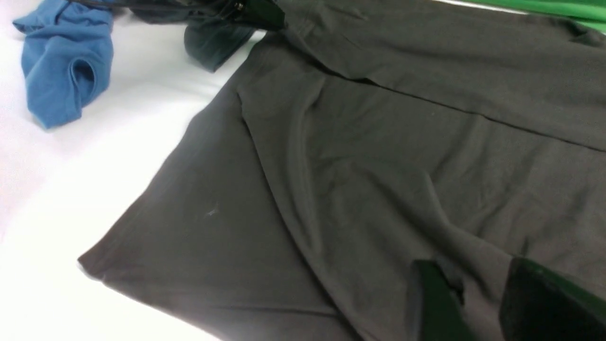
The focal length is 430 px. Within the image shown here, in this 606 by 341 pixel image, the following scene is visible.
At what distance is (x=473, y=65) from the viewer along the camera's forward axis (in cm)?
49.7

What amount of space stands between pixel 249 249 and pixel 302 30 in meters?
0.329

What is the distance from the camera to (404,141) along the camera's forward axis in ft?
1.517

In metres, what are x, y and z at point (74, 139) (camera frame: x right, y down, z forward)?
(-0.315, -0.052, 0.574)

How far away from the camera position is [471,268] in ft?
1.205

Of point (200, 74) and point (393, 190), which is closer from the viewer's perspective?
point (393, 190)

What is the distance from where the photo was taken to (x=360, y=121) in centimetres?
48.9

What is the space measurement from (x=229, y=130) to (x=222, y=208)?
0.364 feet

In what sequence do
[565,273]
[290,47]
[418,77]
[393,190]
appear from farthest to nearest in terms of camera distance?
[290,47], [418,77], [393,190], [565,273]

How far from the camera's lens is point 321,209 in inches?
17.10

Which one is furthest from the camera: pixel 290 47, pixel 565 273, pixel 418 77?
pixel 290 47

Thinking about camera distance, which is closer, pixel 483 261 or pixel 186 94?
pixel 483 261

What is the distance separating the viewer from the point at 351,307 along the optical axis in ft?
1.226

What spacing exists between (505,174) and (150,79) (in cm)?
47.8

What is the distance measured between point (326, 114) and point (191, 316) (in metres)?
0.264

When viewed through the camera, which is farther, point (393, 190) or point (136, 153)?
point (136, 153)

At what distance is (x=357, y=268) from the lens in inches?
15.42

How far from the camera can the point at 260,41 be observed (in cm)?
60.6

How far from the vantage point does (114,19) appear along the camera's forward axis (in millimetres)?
721

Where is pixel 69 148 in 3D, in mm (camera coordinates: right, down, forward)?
(-317, -39, 565)

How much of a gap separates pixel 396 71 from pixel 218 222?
0.274 metres

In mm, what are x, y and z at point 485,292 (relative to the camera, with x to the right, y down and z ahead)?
(143, 95, 357)

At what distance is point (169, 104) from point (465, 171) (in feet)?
1.258
